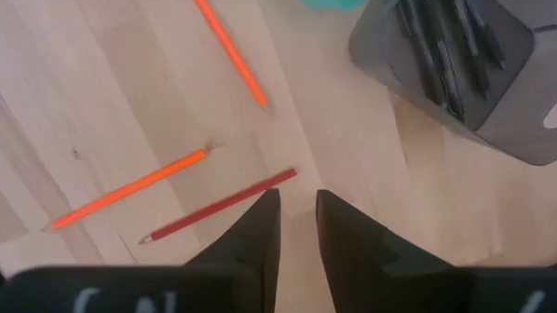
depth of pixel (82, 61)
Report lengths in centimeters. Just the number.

25.7

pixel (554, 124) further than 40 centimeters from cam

no

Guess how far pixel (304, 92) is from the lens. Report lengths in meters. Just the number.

0.292

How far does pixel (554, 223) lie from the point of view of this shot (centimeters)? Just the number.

38.1

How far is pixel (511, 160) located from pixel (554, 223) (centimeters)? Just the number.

11.6

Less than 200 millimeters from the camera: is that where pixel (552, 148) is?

no

